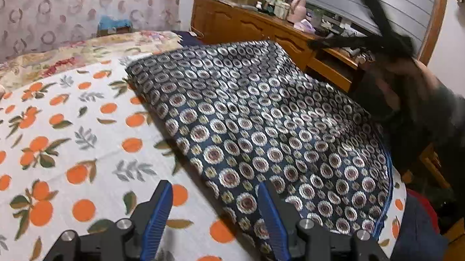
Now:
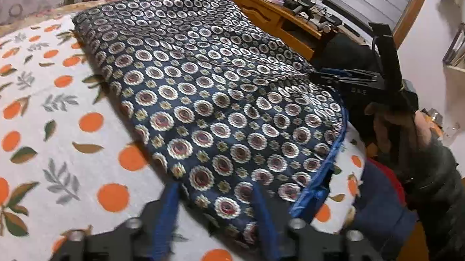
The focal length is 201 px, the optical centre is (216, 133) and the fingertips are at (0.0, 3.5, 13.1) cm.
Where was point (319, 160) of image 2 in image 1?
[373, 221]
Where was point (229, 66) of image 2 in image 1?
[291, 126]
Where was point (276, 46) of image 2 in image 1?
[327, 92]
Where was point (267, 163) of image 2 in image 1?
[336, 226]
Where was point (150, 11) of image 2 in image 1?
[208, 60]
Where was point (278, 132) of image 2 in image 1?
[340, 199]
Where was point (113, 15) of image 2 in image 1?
[173, 67]
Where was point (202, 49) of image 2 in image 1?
[265, 107]
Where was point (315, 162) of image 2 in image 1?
[370, 224]
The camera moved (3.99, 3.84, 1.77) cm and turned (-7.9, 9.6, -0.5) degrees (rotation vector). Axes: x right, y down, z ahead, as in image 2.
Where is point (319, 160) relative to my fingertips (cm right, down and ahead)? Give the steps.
Same point in image 1: (373, 221)
Lens distortion: too large to triangulate
Depth by eye ~ 16.2 cm
Right of the camera ~ 9.3 cm
Down from the camera ~ 2.4 cm
Offset = (right, down, depth) - fingertips = (9.3, 2.4, 16.2) - (0.0, 3.5, 13.1) = (9.3, -1.1, 3.1) cm
Between the fingers? no
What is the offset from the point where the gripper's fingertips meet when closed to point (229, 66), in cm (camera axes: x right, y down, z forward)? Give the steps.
Same point in image 1: (291, 126)
Lens distortion: too large to triangulate
Depth by eye ~ 21.8 cm
Right of the camera ~ 1.6 cm
Down from the camera ~ -7.6 cm
Offset = (right, down, depth) - fingertips = (1.6, -7.6, 21.8) - (0.0, 3.5, 13.1) = (1.6, -11.1, 8.7) cm
Between the fingers? no
